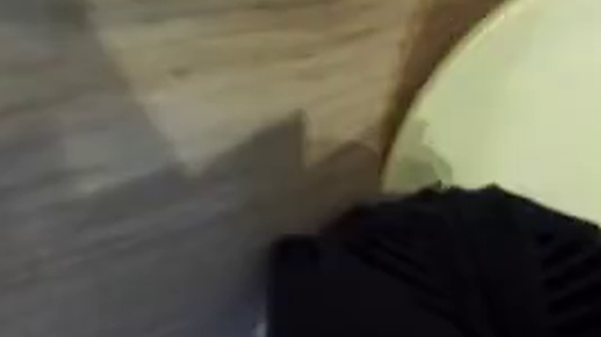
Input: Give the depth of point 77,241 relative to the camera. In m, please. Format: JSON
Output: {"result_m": 0.124}
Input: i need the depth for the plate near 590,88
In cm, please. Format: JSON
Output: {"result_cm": 21.1}
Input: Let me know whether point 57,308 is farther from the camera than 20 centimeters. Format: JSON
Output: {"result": false}
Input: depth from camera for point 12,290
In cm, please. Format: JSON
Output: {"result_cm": 11.6}
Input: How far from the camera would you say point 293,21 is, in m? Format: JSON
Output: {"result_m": 0.149}
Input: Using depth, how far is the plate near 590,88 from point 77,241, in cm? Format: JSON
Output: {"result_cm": 14.1}
